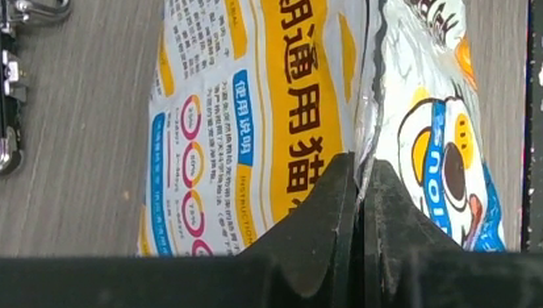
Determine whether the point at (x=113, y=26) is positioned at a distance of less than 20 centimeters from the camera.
no
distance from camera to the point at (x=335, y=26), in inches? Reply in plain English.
From where the picture was taken, the point at (x=335, y=26) is about 6.3 inches away.
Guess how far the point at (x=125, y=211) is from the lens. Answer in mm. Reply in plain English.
The distance between the lens and the point at (x=125, y=211) is 393 millimeters.
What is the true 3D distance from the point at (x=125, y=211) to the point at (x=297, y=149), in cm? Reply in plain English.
The real-world distance between the point at (x=125, y=211) and the point at (x=297, y=149) is approximately 24.3 centimeters.
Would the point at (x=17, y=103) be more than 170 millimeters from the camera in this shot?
yes
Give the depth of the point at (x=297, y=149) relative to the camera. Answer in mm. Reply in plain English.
In this image, the depth of the point at (x=297, y=149) is roughly 175 millimeters.
